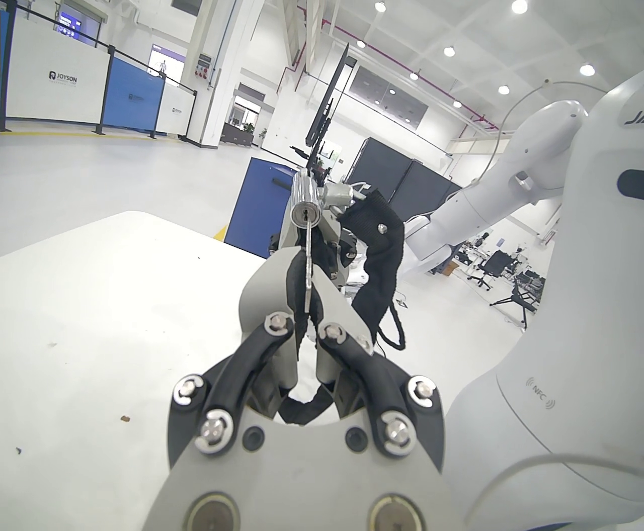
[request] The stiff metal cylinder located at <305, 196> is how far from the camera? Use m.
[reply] around 0.150 m
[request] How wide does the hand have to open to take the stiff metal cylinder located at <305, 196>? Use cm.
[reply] around 1.8 cm
